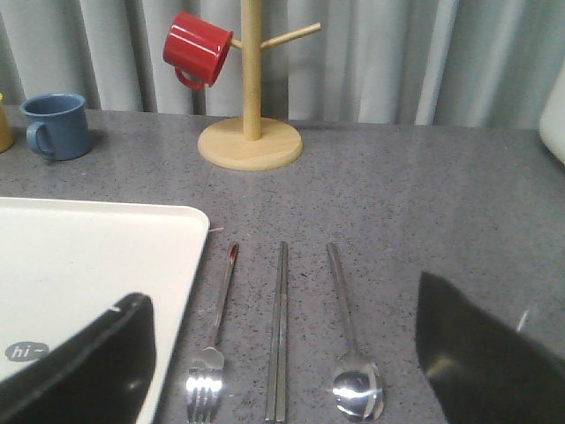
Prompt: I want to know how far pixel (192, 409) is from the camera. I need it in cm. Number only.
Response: 29.9

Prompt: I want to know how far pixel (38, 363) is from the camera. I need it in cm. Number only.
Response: 8.1

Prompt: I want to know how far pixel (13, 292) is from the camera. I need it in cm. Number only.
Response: 37.8

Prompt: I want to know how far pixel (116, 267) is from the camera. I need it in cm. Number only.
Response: 40.8

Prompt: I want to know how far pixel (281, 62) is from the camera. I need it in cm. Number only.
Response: 68.1

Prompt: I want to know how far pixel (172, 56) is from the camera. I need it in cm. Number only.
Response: 54.8

